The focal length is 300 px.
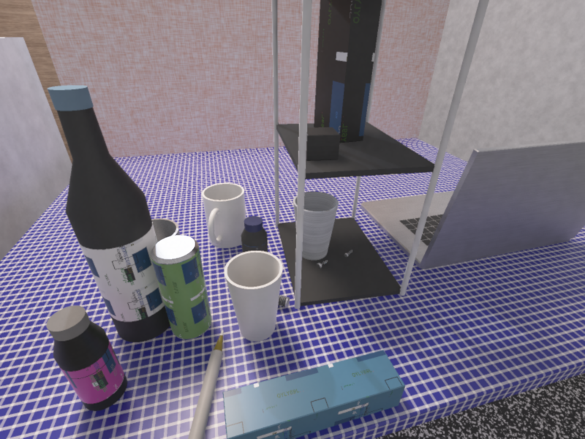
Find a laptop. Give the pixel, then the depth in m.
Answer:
(494, 205), 0.460 m

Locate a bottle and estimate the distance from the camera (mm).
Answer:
(110, 222), 301 mm

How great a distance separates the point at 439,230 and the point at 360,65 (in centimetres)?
26.7

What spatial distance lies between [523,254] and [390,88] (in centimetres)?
76.3

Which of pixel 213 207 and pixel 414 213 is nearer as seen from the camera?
pixel 213 207

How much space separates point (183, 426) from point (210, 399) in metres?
0.033

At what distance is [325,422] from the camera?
0.300 metres

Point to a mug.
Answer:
[224,214]

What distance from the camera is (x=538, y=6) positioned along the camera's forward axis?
1997 millimetres

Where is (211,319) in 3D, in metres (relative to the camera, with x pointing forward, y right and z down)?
(0.416, -0.112, 0.138)

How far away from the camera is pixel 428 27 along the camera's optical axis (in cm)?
102.1

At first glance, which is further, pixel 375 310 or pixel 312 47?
pixel 312 47

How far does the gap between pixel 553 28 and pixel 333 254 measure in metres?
2.517

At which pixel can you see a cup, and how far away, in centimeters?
(316, 223), 47.9 centimeters

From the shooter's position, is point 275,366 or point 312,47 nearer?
point 275,366

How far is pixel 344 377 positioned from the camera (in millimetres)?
314

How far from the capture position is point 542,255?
0.562 meters

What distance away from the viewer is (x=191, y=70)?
2.983 feet

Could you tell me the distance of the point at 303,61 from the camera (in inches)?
10.85

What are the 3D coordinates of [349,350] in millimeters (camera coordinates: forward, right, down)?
(385, 73, 168)

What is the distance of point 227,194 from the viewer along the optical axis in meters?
0.589
